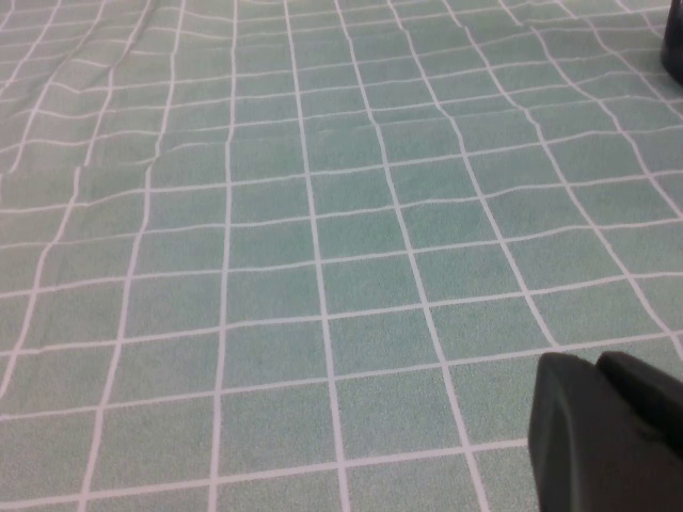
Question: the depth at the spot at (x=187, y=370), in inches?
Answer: 11.1 inches

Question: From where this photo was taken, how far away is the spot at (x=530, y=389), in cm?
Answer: 26.3 centimetres

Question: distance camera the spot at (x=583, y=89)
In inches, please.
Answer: 17.3 inches

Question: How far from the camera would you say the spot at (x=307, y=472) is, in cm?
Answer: 24.3 centimetres

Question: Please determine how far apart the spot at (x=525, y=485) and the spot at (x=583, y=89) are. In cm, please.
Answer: 30.4 centimetres

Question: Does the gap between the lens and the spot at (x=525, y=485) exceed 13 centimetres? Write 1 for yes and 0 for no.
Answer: 1

